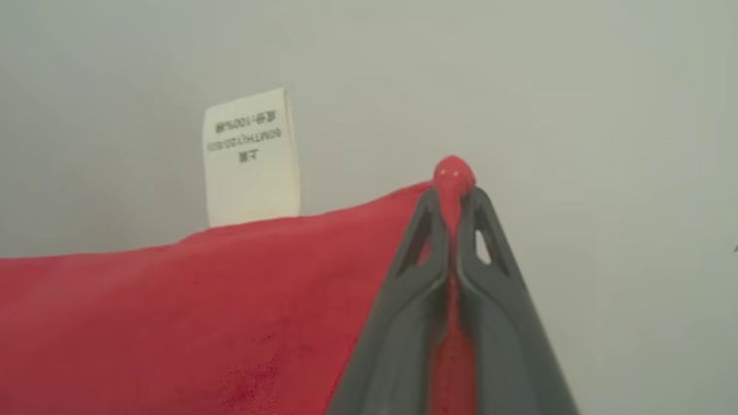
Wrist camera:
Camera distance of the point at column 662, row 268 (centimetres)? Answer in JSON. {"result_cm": 30.6}
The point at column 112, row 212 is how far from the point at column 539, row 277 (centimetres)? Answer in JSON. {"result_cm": 31.4}
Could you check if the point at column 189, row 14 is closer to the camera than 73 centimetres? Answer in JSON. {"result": true}
